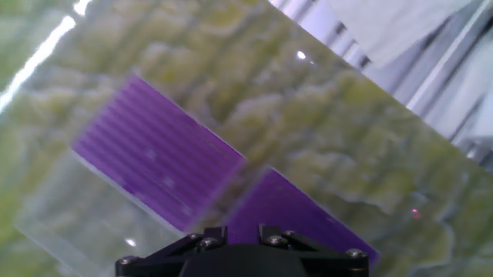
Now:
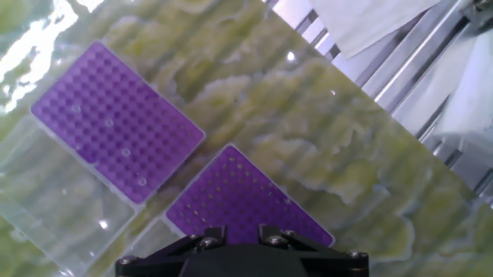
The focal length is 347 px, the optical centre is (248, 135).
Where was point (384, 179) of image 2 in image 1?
[422, 186]
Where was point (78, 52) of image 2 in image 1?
[113, 84]
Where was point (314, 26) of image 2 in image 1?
[342, 39]
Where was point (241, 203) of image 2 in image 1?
[287, 223]
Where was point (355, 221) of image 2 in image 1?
[397, 230]
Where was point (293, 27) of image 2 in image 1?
[322, 41]
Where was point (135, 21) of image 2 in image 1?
[165, 49]
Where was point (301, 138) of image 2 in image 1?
[337, 151]
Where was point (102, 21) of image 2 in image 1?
[131, 49]
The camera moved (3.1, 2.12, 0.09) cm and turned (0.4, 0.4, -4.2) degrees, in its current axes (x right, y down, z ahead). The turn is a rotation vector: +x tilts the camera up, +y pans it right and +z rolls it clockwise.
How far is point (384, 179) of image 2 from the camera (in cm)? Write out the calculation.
Same point in image 1: (422, 186)
Lens distortion: small
With the camera's turn undone = (422, 186) rotated by (-0.4, -0.4, 4.2) degrees = (415, 201)
Parallax in x = 415 - 384 = 31 px
Pixels from centre = 415 - 248 = 167 px
Depth = (focal length * move right - pixels from centre * move ahead) / parallax = (347 * 3.1 - 167 * 0.09) / 31 = (1075.7 - 15.03) / 31 = 1060.67 / 31 = 34.2 cm
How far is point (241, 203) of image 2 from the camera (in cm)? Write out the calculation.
Same point in image 1: (287, 223)
Lens distortion: small
With the camera's turn undone = (287, 223) rotated by (-0.4, -0.4, 4.2) degrees = (278, 228)
Parallax in x = 278 - 241 = 37 px
Pixels from centre = 278 - 248 = 30 px
Depth = (focal length * move right - pixels from centre * move ahead) / parallax = (347 * 3.1 - 30 * 0.09) / 37 = (1075.7 - 2.7) / 37 = 1073 / 37 = 29.0 cm
